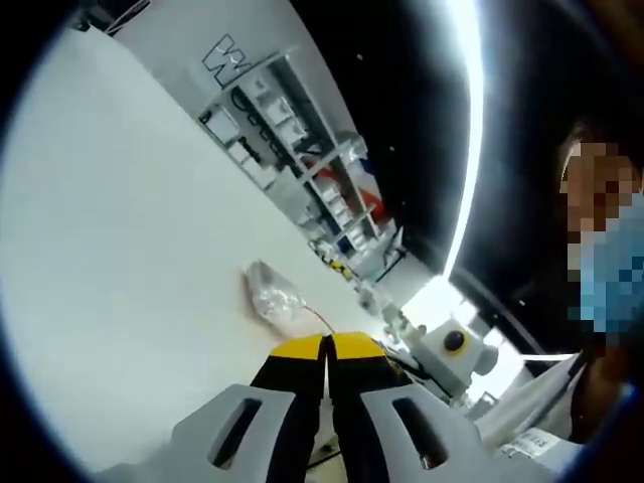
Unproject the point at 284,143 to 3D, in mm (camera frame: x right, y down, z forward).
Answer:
(-454, -1082, 2177)

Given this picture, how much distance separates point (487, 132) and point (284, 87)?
246.1 cm

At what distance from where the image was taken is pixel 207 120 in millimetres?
1799

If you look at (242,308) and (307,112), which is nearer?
(242,308)

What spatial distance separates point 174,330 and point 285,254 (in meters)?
0.381

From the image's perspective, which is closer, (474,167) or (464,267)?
(474,167)

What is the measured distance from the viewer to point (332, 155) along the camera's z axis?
266.1 cm

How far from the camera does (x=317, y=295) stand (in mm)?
411

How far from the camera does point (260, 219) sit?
49.8 centimetres

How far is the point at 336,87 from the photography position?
263.6cm

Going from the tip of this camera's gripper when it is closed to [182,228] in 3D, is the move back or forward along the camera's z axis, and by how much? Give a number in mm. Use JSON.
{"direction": "forward", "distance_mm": 24}

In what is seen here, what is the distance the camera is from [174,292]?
3.76 inches

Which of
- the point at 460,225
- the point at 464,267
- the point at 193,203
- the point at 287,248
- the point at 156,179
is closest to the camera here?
the point at 156,179

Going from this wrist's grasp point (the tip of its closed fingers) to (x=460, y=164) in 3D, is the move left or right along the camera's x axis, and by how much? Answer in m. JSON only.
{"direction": "right", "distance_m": 1.731}

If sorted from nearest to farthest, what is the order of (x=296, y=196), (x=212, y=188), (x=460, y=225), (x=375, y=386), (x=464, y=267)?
(x=375, y=386), (x=212, y=188), (x=296, y=196), (x=460, y=225), (x=464, y=267)

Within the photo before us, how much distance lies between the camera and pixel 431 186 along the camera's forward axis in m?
3.077

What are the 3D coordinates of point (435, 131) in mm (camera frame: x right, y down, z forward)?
(1347, -1343, 2124)

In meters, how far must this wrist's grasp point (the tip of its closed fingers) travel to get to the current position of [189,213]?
0.163

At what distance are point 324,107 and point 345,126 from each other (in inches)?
21.80

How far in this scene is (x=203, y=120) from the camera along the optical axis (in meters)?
1.823

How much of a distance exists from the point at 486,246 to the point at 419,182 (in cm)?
161.1

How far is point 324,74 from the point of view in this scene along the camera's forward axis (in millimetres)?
2406

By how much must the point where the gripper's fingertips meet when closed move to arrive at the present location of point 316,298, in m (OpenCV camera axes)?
(-0.013, 0.055, 0.259)

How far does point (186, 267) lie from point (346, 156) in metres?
3.112

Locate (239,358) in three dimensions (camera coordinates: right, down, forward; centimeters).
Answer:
(-4.9, 6.8, 10.3)

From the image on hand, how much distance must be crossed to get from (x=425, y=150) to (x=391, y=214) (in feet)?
8.586

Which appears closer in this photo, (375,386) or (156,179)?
(375,386)
